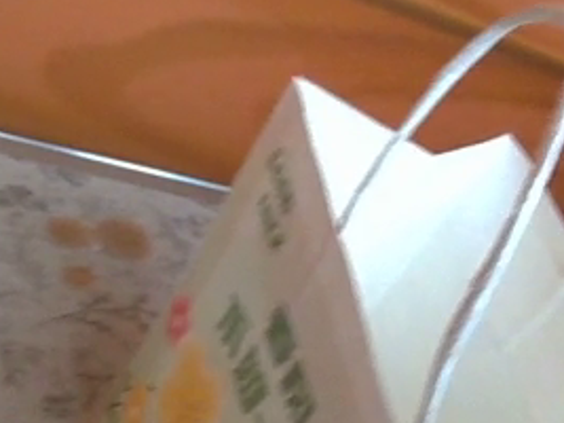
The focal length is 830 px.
Need the closer of pixel (478, 89) and pixel (148, 235) to the camera.
Pixel (148, 235).

Of pixel (117, 278) and pixel (246, 267), is the latter farther from the camera?
No.

Give me the direct distance from pixel (478, 89) to pixel (148, 235).
30.3 cm.

Pixel (193, 83) is how far from pixel (117, 278)?
17.1 cm.

Estimate depth: pixel (193, 83).
63.6 cm.

distance camera pixel (398, 204)
29.6 cm.

